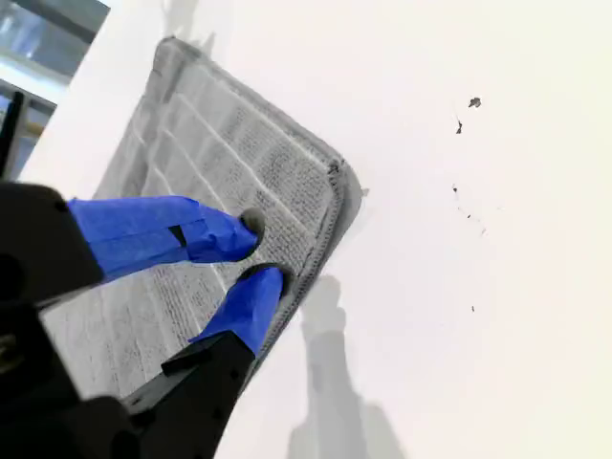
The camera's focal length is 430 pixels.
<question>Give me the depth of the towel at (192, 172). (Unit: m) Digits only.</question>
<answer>0.284</answer>
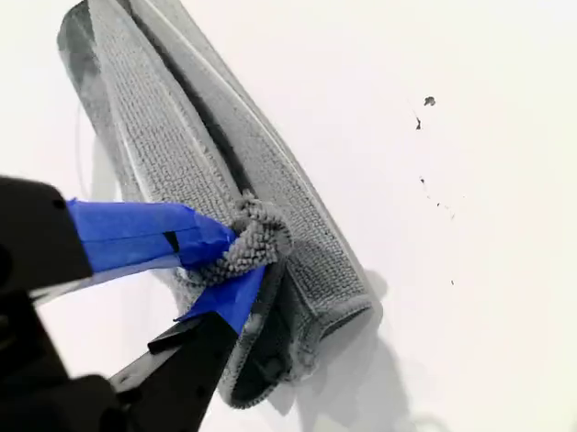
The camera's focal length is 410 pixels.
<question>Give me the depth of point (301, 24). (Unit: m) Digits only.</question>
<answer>0.196</answer>
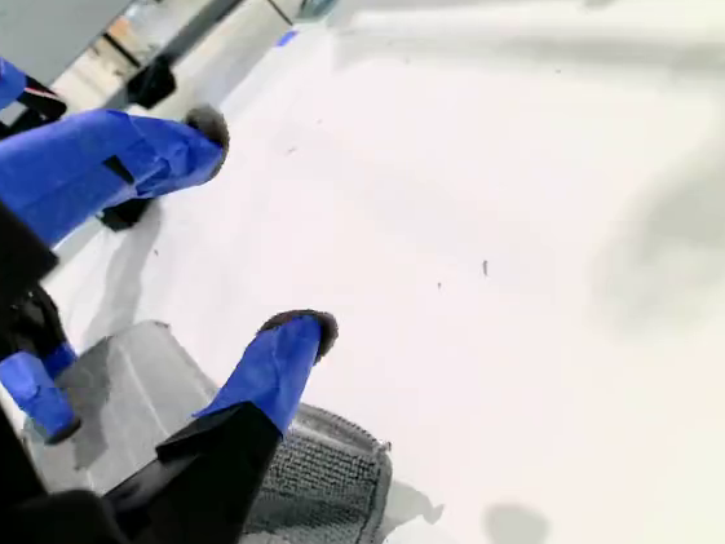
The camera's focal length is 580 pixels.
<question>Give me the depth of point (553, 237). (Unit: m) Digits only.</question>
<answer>0.256</answer>
